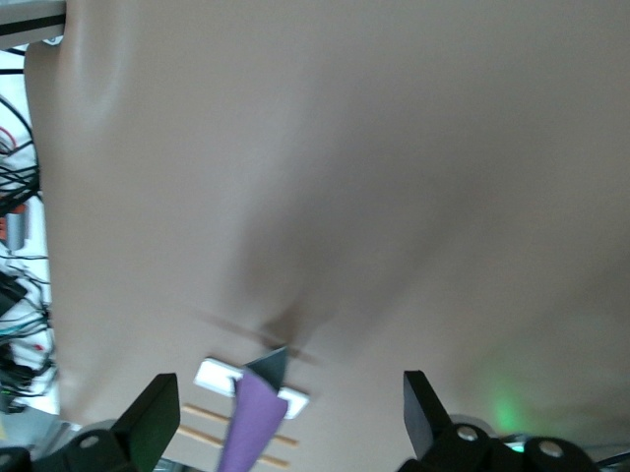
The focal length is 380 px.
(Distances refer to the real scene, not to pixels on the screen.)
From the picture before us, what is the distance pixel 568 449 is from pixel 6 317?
1015mm

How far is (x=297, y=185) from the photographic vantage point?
0.511m

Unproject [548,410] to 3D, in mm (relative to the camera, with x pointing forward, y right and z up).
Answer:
(724, 444, -332)

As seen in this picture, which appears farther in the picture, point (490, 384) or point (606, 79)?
point (490, 384)

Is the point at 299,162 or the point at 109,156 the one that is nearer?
the point at 299,162

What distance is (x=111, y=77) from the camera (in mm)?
461

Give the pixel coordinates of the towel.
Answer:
(251, 418)

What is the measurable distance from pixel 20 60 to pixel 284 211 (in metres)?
0.382

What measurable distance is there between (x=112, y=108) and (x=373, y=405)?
707 mm

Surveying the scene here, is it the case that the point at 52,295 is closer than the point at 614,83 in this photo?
No

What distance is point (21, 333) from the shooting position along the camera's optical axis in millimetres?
822

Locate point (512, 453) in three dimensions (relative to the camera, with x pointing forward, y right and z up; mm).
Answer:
(102, 52, -58)

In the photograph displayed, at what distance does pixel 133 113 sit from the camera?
19.18 inches

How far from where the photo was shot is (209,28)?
415 millimetres

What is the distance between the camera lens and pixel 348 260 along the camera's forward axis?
57.3 centimetres

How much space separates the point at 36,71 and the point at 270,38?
0.299 meters

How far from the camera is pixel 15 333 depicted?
0.816 metres

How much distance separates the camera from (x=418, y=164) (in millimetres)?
469
